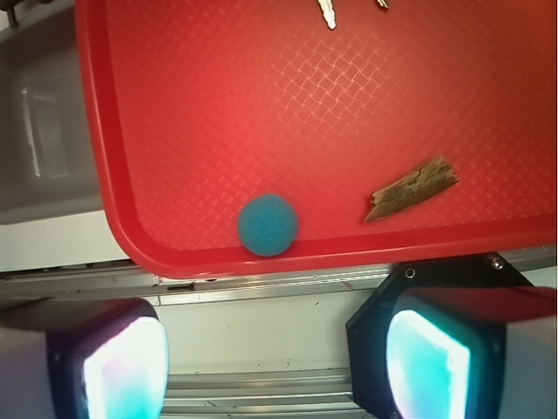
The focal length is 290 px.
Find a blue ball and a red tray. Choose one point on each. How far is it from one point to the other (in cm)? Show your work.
Blue ball: at (268, 223), depth ≈ 21.2 cm
Red tray: at (225, 102), depth ≈ 22.1 cm
Gap in the image plane ≈ 9.9 cm
Depth gap = 22.1 - 21.2 = 0.9 cm
Straight-line distance = sqrt(gap in the image plane^2 + depth gap^2) = sqrt(9.9^2 + 0.9^2) = 9.9 cm
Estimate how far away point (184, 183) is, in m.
0.235
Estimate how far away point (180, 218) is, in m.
0.240
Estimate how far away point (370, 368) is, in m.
0.230
